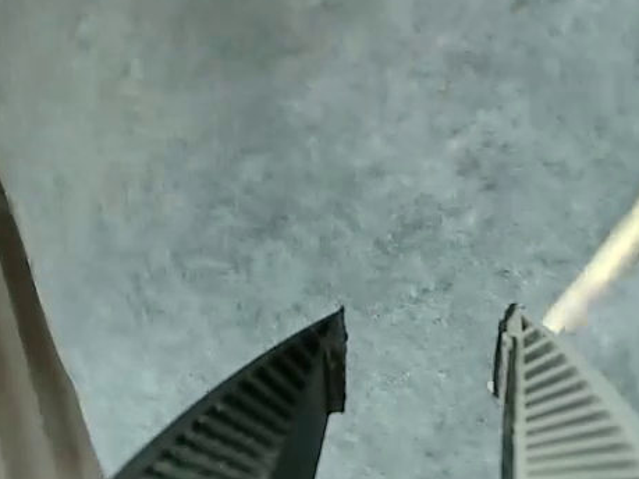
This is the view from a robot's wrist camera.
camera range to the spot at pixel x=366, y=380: 200 millimeters
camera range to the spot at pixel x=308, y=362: 117 millimeters
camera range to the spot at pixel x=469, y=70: 159 millimeters
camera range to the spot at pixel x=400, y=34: 169 millimeters
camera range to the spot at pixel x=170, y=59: 221 millimeters
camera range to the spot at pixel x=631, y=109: 139 millimeters
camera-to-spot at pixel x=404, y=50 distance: 169 millimeters
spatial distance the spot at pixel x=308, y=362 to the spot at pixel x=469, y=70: 89 millimeters
